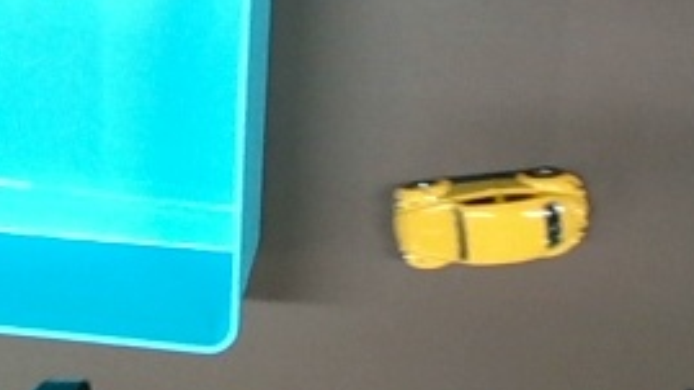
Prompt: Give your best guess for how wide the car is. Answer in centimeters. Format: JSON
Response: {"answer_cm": 5}

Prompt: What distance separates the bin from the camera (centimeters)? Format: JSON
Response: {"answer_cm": 55}

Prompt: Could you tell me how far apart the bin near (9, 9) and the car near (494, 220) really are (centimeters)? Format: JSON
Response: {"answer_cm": 29}

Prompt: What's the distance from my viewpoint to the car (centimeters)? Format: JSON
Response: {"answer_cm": 54}

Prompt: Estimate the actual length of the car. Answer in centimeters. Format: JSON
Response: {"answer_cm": 11}

